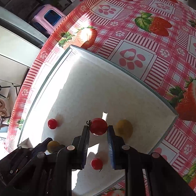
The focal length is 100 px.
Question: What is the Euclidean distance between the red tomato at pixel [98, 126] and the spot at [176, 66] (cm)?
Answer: Approx. 16.6 centimeters

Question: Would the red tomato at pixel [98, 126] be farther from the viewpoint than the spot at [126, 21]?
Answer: Nope

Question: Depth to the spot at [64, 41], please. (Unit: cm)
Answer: Approx. 19.5 centimeters

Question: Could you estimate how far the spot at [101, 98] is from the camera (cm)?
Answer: Approx. 16.4 centimeters

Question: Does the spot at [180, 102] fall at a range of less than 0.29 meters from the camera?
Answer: Yep

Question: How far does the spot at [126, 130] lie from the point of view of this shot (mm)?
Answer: Approx. 122 millimeters

